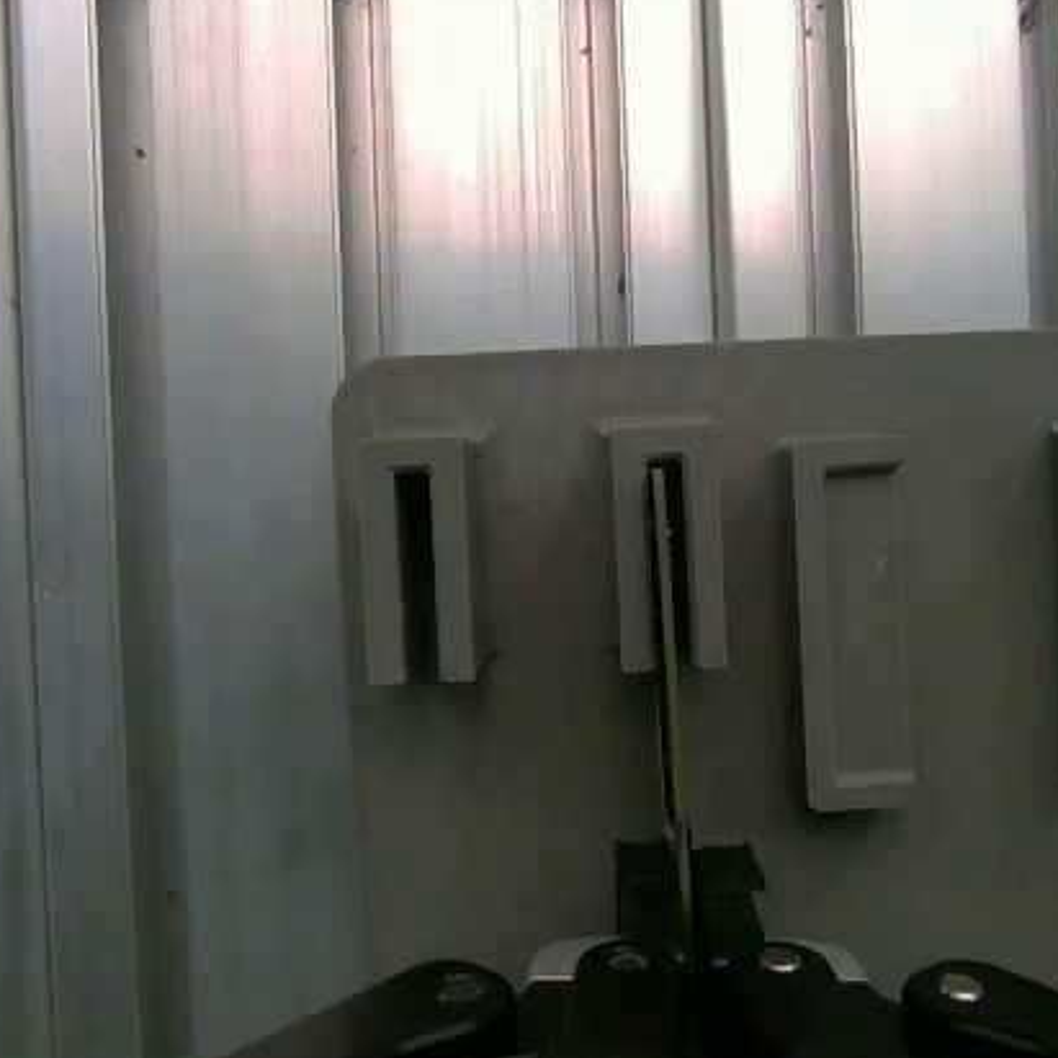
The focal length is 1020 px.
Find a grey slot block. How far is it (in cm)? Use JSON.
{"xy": [845, 477], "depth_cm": 16.0}
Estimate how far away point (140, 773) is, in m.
0.17
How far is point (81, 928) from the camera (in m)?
0.17
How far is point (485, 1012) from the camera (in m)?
0.10
